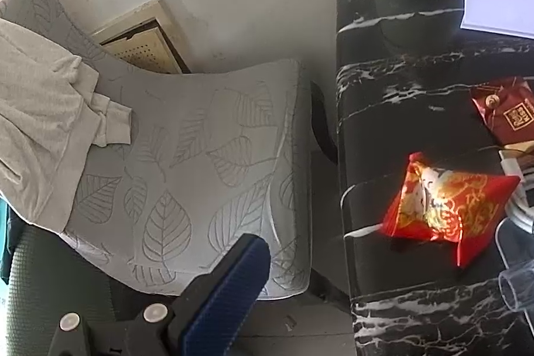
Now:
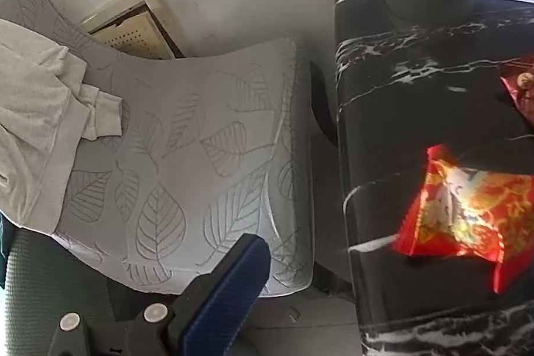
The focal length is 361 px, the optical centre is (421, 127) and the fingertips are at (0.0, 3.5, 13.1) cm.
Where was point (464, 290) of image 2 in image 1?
[435, 267]
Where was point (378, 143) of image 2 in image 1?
[370, 152]
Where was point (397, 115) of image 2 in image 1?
[386, 130]
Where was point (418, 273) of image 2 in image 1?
[400, 256]
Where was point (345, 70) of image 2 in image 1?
[344, 91]
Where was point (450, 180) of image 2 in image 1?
[424, 177]
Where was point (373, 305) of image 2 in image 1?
[362, 280]
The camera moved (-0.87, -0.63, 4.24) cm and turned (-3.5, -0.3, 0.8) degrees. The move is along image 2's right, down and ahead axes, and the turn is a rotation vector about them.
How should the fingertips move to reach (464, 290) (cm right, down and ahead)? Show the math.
Same point in image 1: (435, 267)
Lens distortion: noticeable, but triangulation still works here
Without the rotation = (435, 267) rotated by (3.5, 0.3, -0.8) degrees = (438, 242)
Parallax in y = 242 - 290 = -48 px
Pixels from centre = 242 - 127 = 115 px
Depth = (focal length × move down - pixels from centre × move ahead) / parallax = (361 × (-0.63) - 115 × 4.24) / (-48) = (-227.43 - 487.6) / (-48) = -715.03 / (-48) = 14.9 cm
Right of the camera ≈ 1.9 cm
Down from the camera ≈ 7.3 cm
From the fingertips = (right, down, depth) - fingertips = (1.9, 7.3, 14.9) - (0.0, 3.5, 13.1) = (1.9, 3.8, 1.8) cm
Would closing now pinch that exact spot? no
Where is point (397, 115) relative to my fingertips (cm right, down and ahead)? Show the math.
Same point in image 1: (386, 130)
Lens distortion: small
Without the rotation = (386, 130) rotated by (3.5, 0.3, -0.8) degrees = (388, 108)
Parallax in x = 388 - 397 = -9 px, too small to triangulate
Estimated depth ≈ 19.4 cm
Right of the camera = (x - centre x) × depth / focal length = (397 - 421) × 19.4 / 361 = -1.3 cm
Down from the camera = (y - centre y) × depth / focal length = (115 - 127) × 19.4 / 361 = -0.6 cm
From the fingertips = (right, down, depth) - fingertips = (-1.3, -0.6, 19.4) - (0.0, 3.5, 13.1) = (-1.3, -4.1, 6.3) cm
Would closing now pinch that exact spot? no
